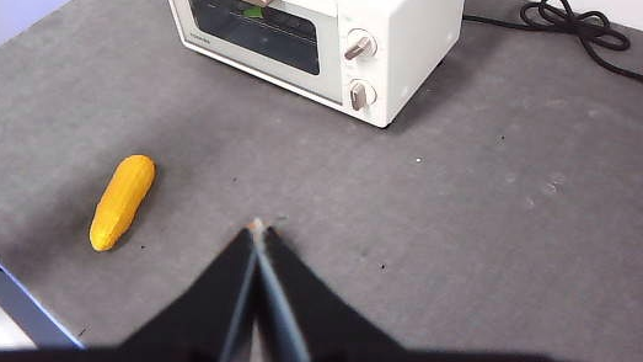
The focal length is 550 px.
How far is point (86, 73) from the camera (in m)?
0.89
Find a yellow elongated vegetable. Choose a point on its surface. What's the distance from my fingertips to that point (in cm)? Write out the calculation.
Where the fingertips would meet: at (258, 241), depth: about 13.4 cm
Yellow elongated vegetable: at (133, 177), depth: about 68.2 cm
Forward = object depth - fingertip depth = 68.2 - 13.4 = 54.8 cm
Right of the fingertips: about -15.5 cm
Down from the fingertips: about 2.8 cm
Straight-line distance = sqrt(forward^2 + right^2 + down^2) = sqrt(54.8^2 + (-15.5)^2 + 2.8^2) = 57.0 cm
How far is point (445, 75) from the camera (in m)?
0.78
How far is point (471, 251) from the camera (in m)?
0.59
